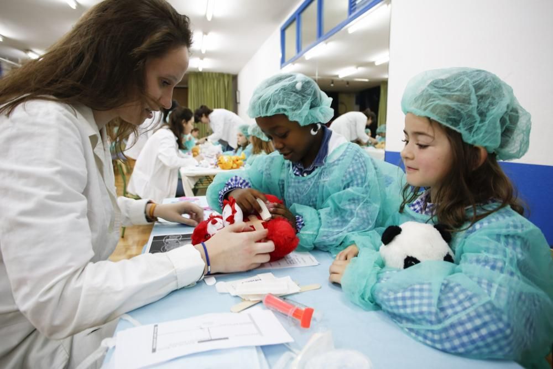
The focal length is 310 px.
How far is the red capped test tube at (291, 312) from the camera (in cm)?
70.9
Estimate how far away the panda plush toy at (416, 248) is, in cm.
78.9
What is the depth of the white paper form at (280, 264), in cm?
101.8
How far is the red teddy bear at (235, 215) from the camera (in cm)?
107.9
